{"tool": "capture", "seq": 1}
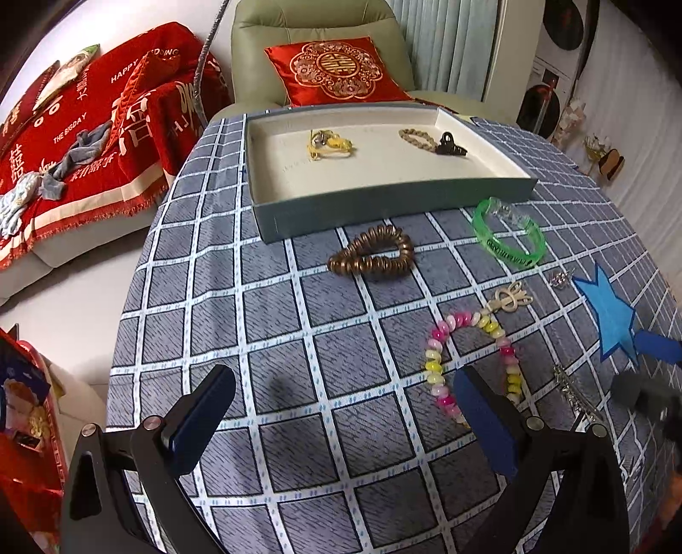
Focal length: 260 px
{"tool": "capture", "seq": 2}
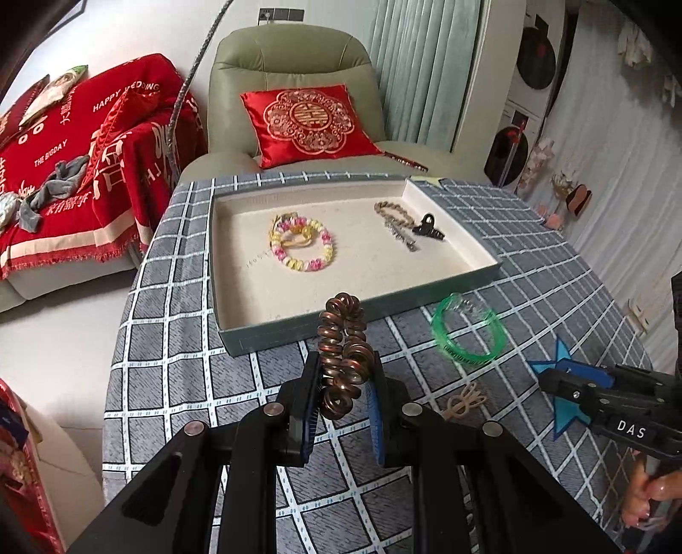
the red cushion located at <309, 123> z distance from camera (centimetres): 72.8
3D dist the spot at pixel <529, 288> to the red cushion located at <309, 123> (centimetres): 78.8
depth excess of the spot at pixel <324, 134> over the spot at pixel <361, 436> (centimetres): 58.8
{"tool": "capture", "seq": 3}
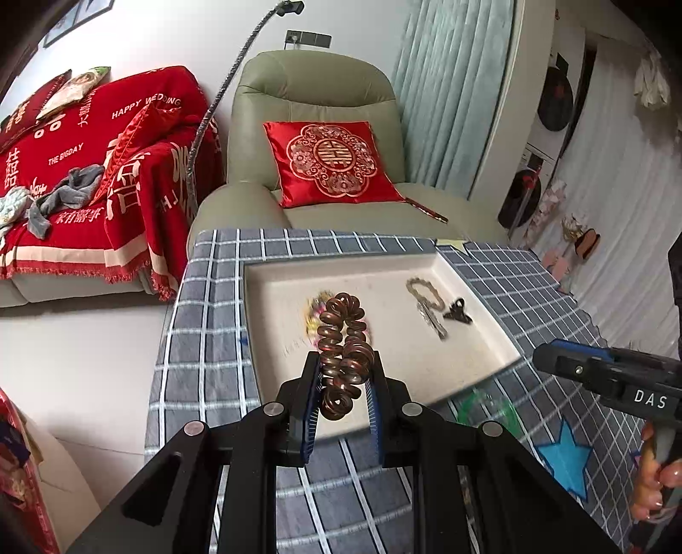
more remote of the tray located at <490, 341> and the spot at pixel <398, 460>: tray located at <490, 341>
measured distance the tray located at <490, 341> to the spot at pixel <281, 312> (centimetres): 26.8
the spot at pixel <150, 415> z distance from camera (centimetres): 16.8
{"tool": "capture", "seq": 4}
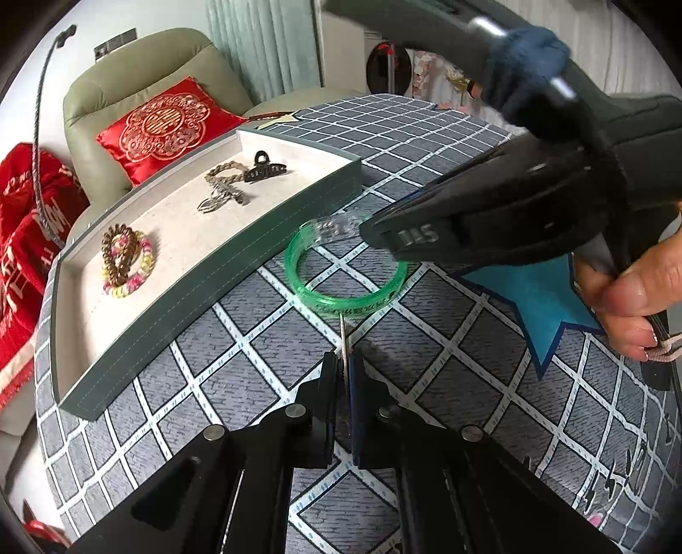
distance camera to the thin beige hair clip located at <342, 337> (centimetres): 13.6
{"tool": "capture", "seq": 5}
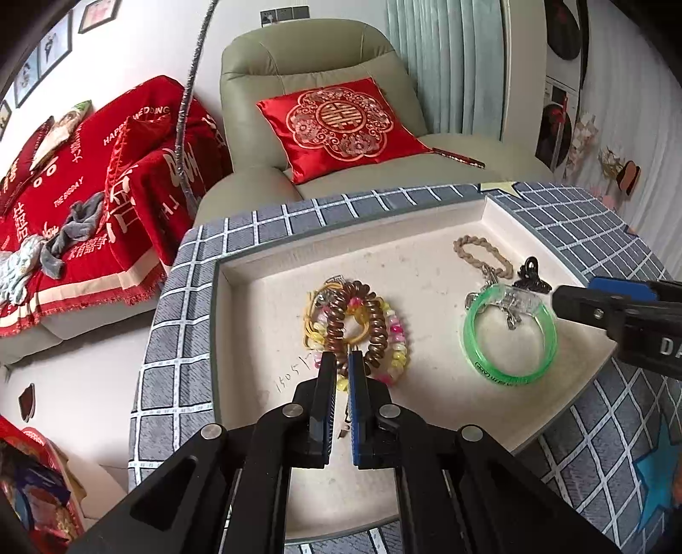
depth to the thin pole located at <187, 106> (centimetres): 38.9
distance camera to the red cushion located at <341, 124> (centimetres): 63.4
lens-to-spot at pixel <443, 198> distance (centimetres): 31.8
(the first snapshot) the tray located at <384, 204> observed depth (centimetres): 18.8
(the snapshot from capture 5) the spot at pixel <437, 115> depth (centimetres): 91.2
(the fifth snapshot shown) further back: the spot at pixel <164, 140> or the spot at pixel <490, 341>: spot at pixel <164, 140>
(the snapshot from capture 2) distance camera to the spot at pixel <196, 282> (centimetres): 23.2
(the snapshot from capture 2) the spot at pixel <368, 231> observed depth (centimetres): 31.4
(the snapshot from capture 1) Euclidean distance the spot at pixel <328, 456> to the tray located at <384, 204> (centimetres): 16.9
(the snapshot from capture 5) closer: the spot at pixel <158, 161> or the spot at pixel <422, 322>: spot at pixel <422, 322>
